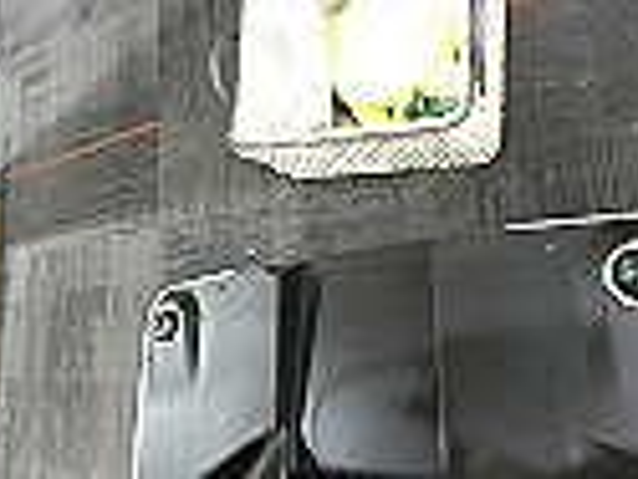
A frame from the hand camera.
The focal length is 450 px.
Give the depth of the basket seen at <370, 155> relative to the camera. In centimetres, please.
approximately 67.3 cm
Ranking pixel <319, 38> and pixel <538, 338> by distance from the camera, which comes out farther?
pixel <319, 38>
Tell me the distance between pixel <211, 267> and the basket seen at <370, 155>. In centimetres, please.
approximately 45.1 cm
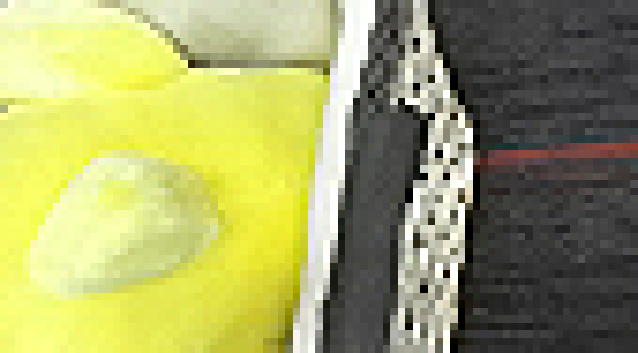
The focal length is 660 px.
Give the depth of pixel <63, 146> relative to the camera. In centimetres, please.
approximately 24.4 cm
Ranking pixel <371, 244> and pixel <296, 11> by distance from the camera, which comes out farther?
pixel <296, 11>
Tell me the distance between pixel <228, 341> and pixel <506, 191>. In centimetres, please.
approximately 18.0 cm
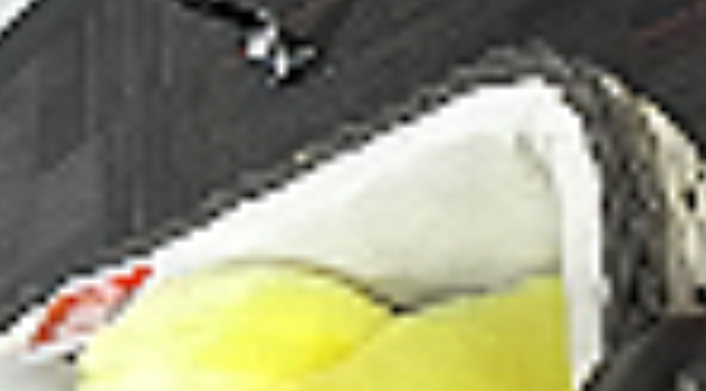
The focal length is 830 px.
Give the depth of pixel <157, 214> relative to the camera. In centimetres, please.
approximately 138.9 cm
Ranking pixel <691, 90> and pixel <100, 42> by distance from the camera, which comes out farther?
pixel <100, 42>
Tell me the distance between pixel <90, 185> and pixel <157, 214>. In centimetres, please.
approximately 23.6 cm
